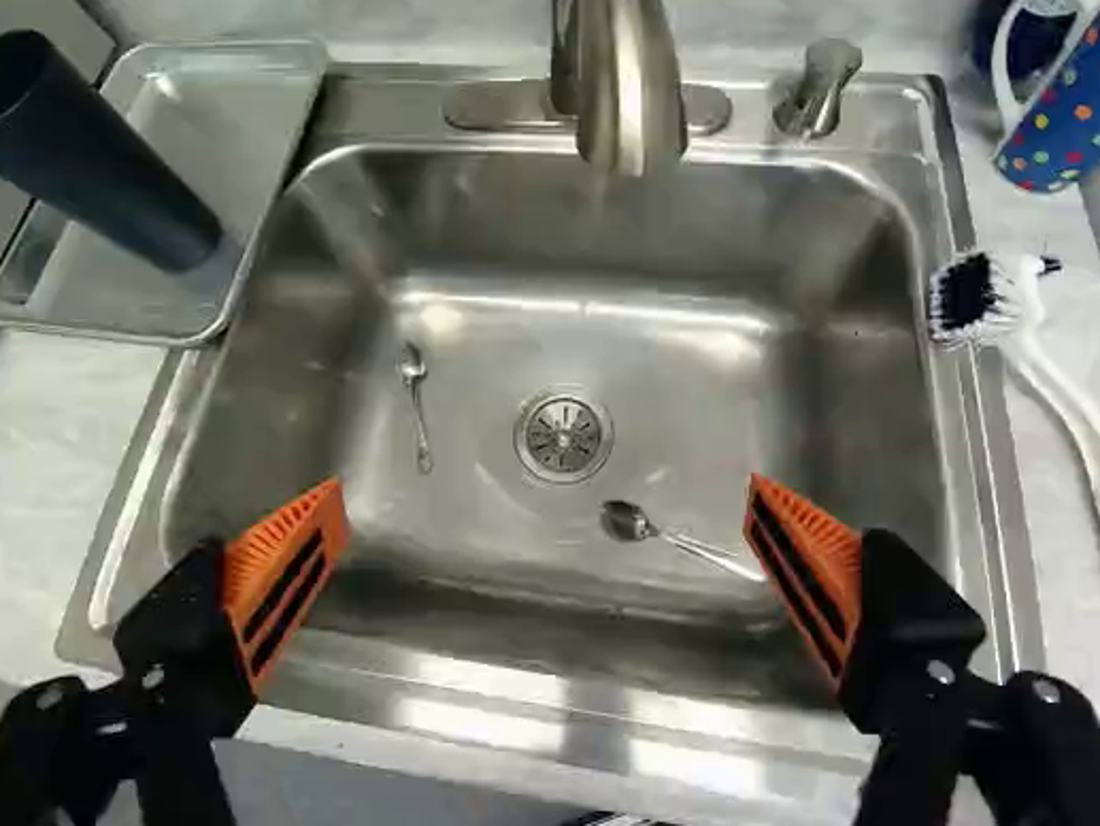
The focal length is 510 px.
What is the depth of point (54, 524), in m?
0.38
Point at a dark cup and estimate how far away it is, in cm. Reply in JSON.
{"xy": [88, 173], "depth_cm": 33.6}
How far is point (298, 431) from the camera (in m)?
0.50
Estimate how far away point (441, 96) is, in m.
0.49
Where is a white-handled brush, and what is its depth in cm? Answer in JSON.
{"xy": [981, 299], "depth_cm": 32.3}
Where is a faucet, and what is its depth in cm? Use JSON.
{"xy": [613, 56], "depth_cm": 22.3}
